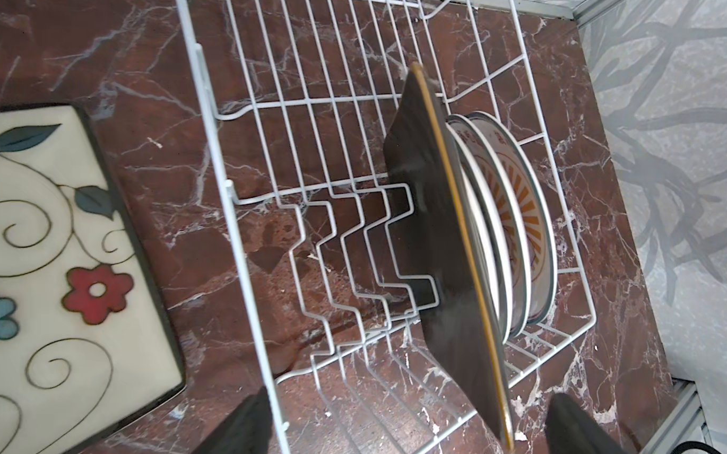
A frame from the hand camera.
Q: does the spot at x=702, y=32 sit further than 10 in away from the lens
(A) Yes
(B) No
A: A
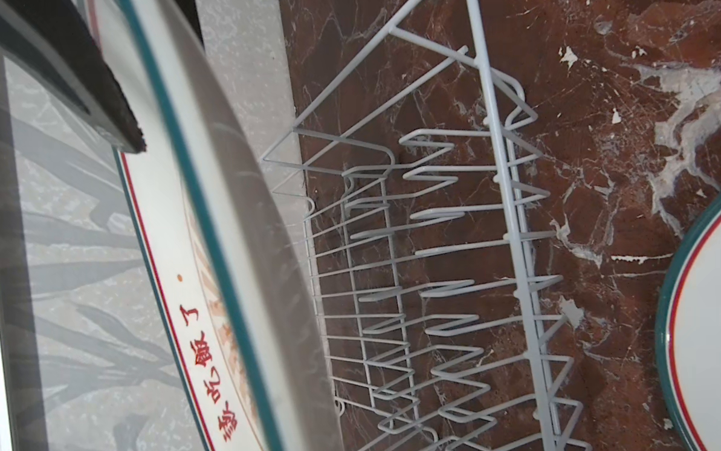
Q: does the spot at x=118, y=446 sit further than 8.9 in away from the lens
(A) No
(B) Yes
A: B
